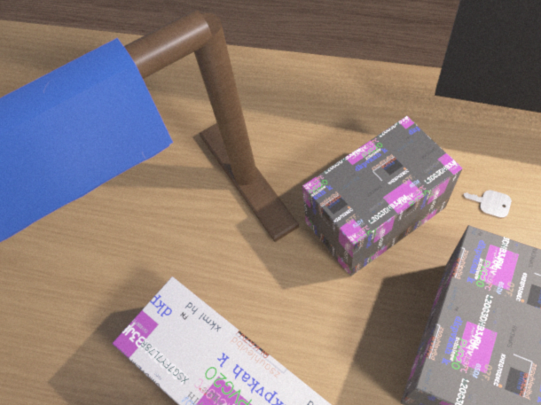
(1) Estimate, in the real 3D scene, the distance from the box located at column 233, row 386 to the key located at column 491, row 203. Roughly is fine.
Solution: About 0.31 m
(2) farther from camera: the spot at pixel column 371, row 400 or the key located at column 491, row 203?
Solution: The key located at column 491, row 203
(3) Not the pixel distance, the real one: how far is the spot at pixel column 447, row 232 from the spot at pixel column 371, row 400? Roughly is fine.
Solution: About 0.18 m
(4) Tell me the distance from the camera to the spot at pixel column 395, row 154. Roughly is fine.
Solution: About 0.48 m
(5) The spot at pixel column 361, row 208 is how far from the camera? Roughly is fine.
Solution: About 0.46 m
